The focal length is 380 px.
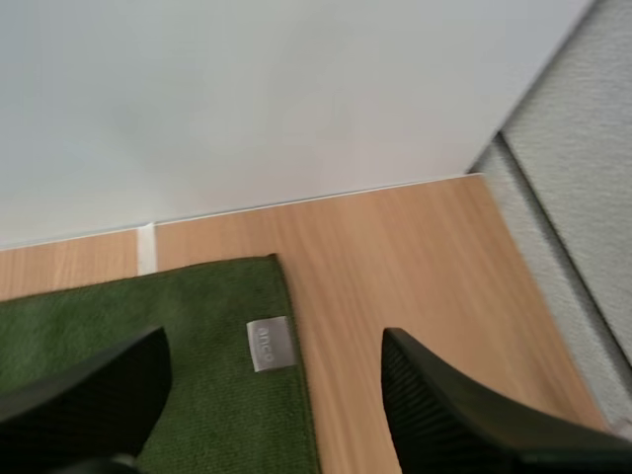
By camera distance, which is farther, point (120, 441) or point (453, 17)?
point (453, 17)

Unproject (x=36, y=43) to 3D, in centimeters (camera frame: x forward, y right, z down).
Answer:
(13.9, -10.4, -7.2)

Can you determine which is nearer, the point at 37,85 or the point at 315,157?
the point at 37,85

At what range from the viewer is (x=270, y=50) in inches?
6.55

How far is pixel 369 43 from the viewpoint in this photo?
17.6cm

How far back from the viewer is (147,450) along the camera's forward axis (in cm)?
21.3

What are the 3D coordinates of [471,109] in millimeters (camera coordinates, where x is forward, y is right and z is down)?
(240, 95, -83)

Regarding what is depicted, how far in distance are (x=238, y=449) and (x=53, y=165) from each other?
184 millimetres

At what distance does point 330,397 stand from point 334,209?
13.2 cm

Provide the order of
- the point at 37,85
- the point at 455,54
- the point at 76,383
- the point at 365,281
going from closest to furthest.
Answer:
the point at 76,383 → the point at 37,85 → the point at 455,54 → the point at 365,281

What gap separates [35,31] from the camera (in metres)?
0.135

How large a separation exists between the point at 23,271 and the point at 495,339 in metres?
0.318

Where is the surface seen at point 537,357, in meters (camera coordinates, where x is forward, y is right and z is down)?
(0.256, 0.147, 0.080)

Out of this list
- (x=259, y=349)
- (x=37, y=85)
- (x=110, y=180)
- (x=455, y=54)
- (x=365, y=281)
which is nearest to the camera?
(x=37, y=85)

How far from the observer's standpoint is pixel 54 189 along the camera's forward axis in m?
0.214

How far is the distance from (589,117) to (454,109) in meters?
0.074

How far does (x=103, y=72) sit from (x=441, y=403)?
0.566ft

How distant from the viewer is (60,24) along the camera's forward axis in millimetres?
135

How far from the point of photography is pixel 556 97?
23.5 centimetres

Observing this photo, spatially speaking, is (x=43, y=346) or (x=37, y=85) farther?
(x=43, y=346)

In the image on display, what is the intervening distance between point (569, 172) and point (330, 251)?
164 mm

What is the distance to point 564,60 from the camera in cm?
22.2

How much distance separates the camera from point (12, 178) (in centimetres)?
19.8
